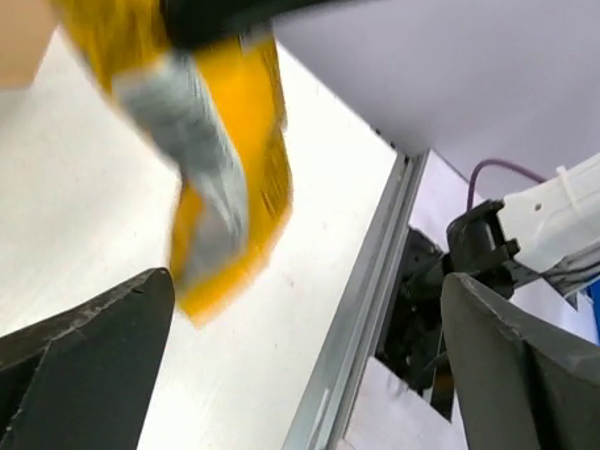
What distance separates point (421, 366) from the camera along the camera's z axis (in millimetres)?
512

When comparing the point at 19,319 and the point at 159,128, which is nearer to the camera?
the point at 159,128

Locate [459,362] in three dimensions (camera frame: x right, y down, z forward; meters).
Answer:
(0.041, 0.035, 0.129)

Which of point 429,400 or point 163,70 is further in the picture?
point 429,400

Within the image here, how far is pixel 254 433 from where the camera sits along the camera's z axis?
1.257ft

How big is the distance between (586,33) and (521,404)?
0.662 metres

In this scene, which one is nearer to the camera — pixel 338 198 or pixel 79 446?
pixel 79 446

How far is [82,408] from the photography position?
0.325ft

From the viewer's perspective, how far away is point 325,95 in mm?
685

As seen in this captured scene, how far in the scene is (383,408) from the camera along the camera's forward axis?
1.528 ft

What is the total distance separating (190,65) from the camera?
11.9 centimetres

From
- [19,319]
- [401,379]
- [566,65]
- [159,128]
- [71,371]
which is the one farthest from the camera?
[566,65]

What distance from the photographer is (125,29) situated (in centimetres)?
10.9

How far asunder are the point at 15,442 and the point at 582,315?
88.4 cm

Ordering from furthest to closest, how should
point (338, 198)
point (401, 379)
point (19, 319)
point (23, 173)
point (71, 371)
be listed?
point (338, 198) > point (401, 379) > point (23, 173) > point (19, 319) > point (71, 371)

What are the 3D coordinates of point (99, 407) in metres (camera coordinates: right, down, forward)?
(-0.041, 0.037, 0.107)

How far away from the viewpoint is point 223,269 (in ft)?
0.516

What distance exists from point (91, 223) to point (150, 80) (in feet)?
1.009

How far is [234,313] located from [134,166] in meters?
0.151

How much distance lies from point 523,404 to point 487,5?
2.131ft

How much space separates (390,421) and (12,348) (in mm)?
425

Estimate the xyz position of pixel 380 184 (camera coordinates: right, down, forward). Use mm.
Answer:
(103, -51, 655)

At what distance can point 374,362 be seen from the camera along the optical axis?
486mm
